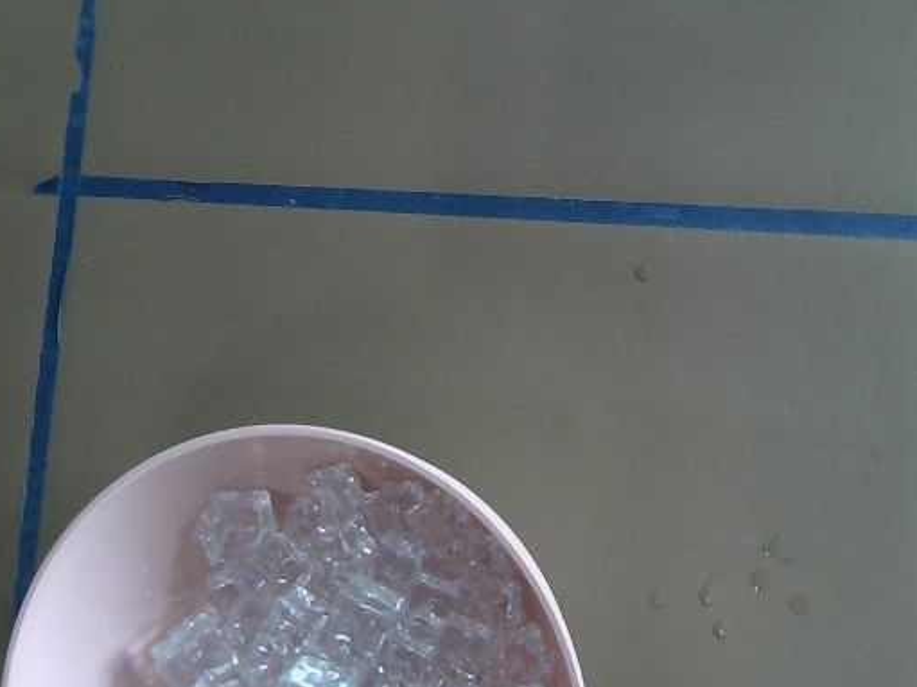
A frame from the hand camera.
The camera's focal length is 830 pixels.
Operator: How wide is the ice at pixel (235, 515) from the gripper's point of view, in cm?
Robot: 3.1 centimetres
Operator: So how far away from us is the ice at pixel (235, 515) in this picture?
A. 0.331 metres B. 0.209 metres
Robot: A
